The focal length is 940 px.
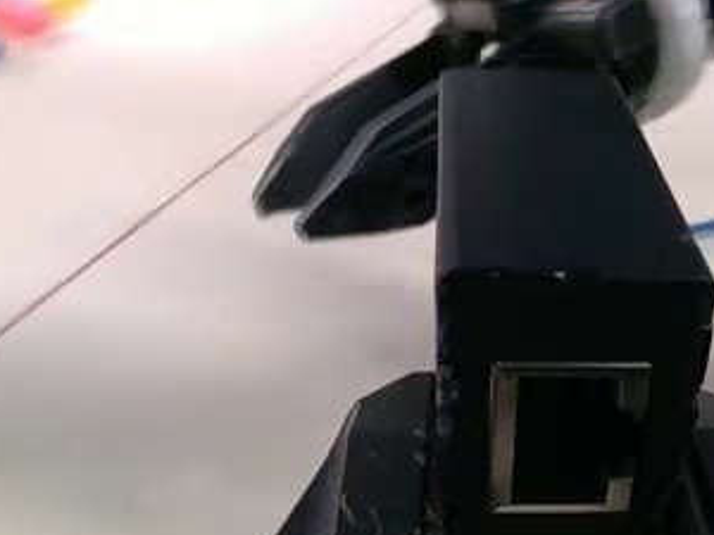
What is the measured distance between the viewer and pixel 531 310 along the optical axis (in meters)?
0.068

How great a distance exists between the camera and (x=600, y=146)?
3.56 inches

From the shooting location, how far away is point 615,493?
0.236 ft

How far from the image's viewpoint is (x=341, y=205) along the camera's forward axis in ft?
0.747

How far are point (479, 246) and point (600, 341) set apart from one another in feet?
0.038

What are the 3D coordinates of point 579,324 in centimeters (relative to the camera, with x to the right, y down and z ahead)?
(1.6, 0.4, 6.8)

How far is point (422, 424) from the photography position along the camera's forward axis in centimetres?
8.1

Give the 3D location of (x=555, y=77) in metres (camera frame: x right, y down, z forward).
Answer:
(0.023, -0.022, 0.109)

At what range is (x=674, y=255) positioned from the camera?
0.230 ft

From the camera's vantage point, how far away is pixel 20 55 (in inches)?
20.26

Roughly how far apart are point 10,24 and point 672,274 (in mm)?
535

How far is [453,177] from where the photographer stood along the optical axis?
0.083 metres

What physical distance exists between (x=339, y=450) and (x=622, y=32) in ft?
0.568

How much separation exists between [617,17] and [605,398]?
172mm

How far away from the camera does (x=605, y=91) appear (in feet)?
0.346

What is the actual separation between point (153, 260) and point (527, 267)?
303 millimetres

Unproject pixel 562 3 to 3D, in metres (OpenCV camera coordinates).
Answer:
(0.049, -0.062, 0.223)

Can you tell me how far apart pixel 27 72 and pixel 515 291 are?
0.476 metres
